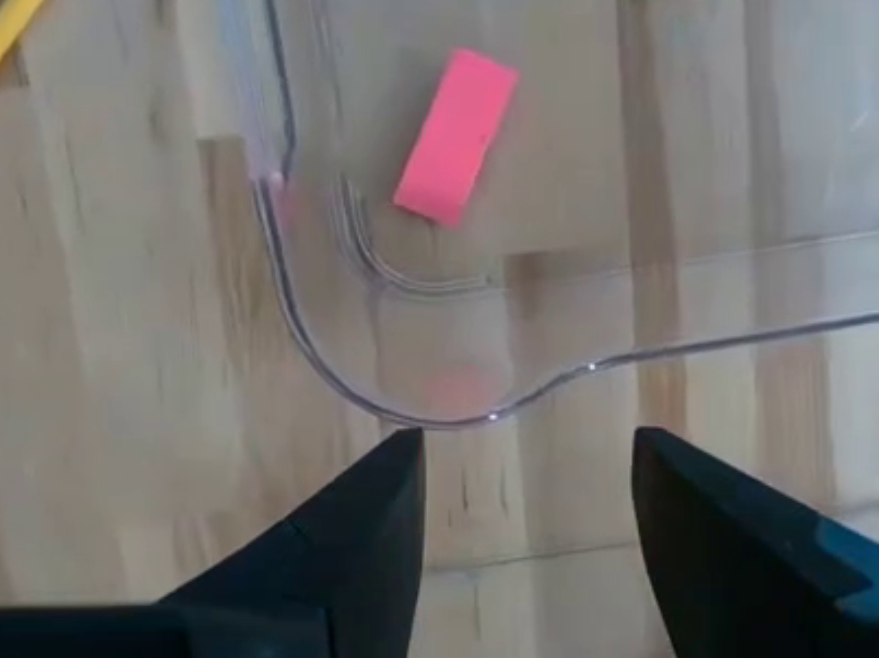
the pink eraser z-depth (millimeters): 220
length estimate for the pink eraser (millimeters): 52
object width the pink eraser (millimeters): 20
